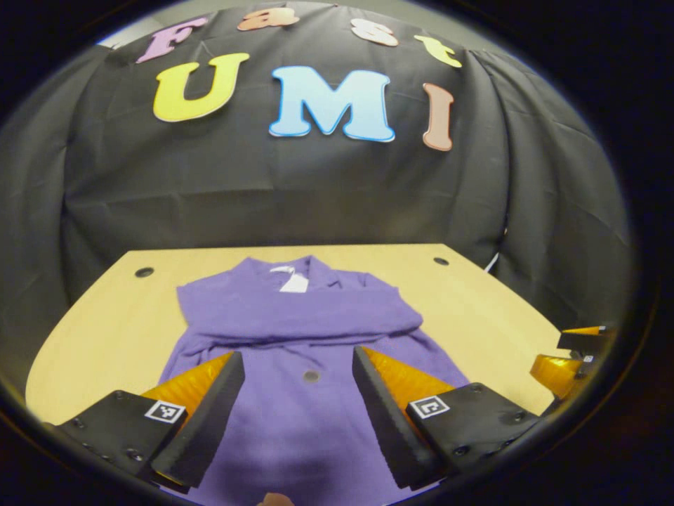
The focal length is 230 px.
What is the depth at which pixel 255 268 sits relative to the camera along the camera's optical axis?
1.728 ft

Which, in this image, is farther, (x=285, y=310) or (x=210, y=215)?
(x=210, y=215)

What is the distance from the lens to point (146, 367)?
20.3 cm

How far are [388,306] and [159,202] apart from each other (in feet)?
2.493

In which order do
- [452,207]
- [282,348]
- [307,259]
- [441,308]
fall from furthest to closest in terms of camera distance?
[452,207] > [307,259] > [441,308] > [282,348]

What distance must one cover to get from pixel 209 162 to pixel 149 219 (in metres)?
0.317

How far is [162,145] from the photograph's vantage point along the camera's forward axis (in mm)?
484

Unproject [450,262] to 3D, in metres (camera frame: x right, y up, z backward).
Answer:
(0.404, -0.034, -0.722)

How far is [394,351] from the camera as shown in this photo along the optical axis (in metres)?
0.320

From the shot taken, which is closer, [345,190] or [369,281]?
[369,281]

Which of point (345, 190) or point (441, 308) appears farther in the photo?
point (345, 190)

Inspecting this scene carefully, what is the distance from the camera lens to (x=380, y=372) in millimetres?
112

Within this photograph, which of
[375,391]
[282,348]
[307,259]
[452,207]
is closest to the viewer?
[375,391]

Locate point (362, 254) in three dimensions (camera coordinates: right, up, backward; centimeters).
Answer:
(8.2, -0.6, -70.6)

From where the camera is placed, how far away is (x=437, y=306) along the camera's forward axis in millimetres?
469

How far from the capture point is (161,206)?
56.4 cm

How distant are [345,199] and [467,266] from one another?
503 mm

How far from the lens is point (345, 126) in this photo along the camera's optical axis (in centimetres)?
59.9

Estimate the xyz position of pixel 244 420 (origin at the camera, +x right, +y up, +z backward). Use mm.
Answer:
(-93, -220, -173)

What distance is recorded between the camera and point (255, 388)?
22.6 centimetres

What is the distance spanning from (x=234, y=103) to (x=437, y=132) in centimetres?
70.6

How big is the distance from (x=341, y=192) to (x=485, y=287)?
1.855 ft

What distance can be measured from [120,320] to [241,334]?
28.6cm
